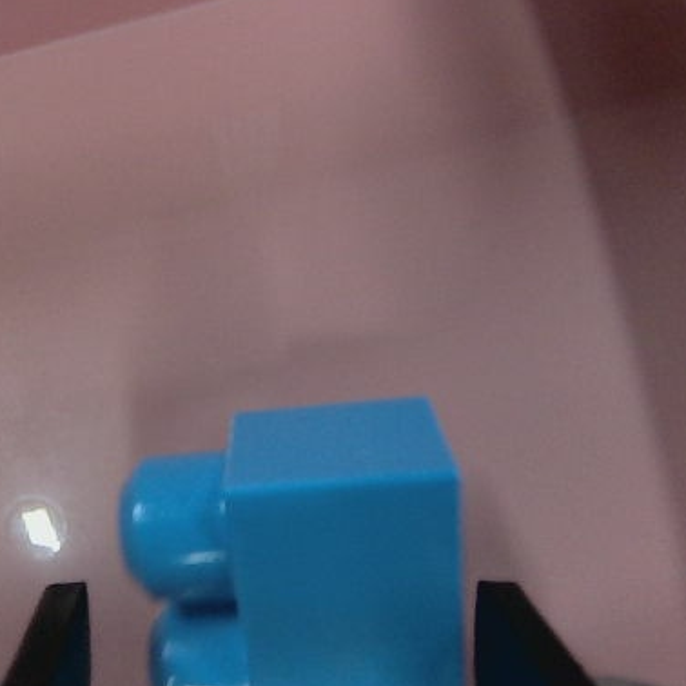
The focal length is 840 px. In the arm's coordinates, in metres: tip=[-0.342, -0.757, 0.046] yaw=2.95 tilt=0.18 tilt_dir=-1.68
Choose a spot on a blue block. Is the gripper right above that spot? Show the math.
Blue block: at (302, 548)
Going straight down, the gripper lands at: (289, 608)
Offset right in the picture ~ 0.001 m
Offset up in the picture ~ 0.015 m
Picture right, in the arm's axes = (cos(yaw), sin(yaw)) = (cos(2.95), sin(2.95)) = (-0.982, 0.190)
Picture up, in the arm's axes = (-sin(yaw), cos(yaw)) = (-0.190, -0.982)
Move = offset right * picture right + offset up * picture up = 0.001 * (-0.982, 0.190) + 0.015 * (-0.190, -0.982) = (-0.004, -0.015) m
Target = tip + move = (-0.342, -0.757) + (-0.004, -0.015) = (-0.346, -0.772) m
Distance to move = sqrt((-0.004)**2 + (-0.015)**2) = 0.016 m
Lined up (within 0.02 m)? 0.016 < 0.02, so yes
